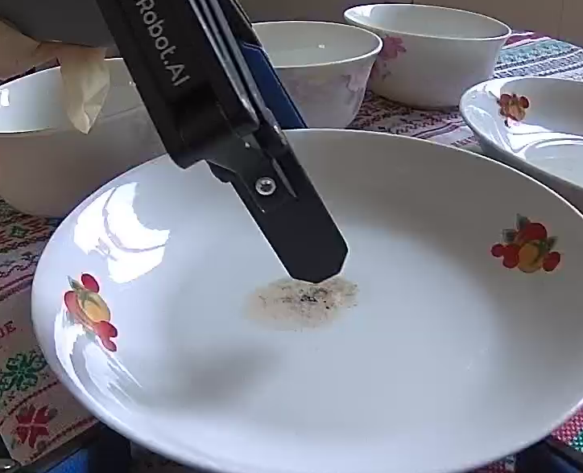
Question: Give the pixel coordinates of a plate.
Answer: column 427, row 352

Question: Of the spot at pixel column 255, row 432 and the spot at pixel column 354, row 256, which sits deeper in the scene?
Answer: The spot at pixel column 354, row 256

